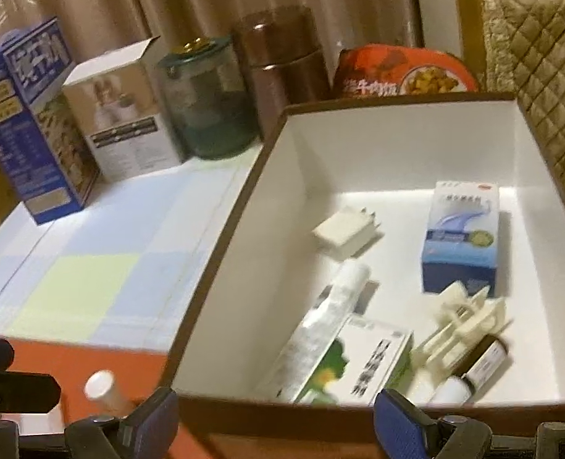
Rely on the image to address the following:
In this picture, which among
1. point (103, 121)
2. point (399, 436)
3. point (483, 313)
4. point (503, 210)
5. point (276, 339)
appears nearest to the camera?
point (399, 436)

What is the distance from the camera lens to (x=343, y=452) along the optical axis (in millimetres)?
231

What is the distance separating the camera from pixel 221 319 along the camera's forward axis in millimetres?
310

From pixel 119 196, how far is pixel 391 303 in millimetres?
452

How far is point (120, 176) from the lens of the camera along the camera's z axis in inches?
27.77

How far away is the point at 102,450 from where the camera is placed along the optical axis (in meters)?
0.076

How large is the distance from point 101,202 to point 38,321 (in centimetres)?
23.5

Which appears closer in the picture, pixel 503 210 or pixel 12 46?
pixel 503 210

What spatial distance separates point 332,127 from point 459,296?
9.26 inches

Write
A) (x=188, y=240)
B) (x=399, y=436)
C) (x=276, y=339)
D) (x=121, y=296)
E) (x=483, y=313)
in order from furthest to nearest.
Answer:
(x=188, y=240), (x=121, y=296), (x=276, y=339), (x=483, y=313), (x=399, y=436)

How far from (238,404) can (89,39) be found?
171.2 centimetres

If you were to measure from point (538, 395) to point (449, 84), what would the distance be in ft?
1.195

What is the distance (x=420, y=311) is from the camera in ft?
1.241

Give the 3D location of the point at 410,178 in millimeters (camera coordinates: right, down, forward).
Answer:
(142, -59, 500)

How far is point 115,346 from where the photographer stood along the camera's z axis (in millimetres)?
433

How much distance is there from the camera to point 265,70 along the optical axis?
1.833ft

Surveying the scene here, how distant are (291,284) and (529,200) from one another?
246mm

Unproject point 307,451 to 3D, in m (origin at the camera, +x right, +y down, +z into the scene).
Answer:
(0.015, 0.123, 0.238)

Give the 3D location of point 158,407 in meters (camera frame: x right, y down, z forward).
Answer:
(-0.032, 0.045, 0.109)

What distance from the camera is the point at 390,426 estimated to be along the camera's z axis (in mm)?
112

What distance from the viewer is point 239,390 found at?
12.76 inches

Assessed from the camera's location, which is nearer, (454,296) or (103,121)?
(454,296)

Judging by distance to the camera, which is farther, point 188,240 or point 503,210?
point 188,240
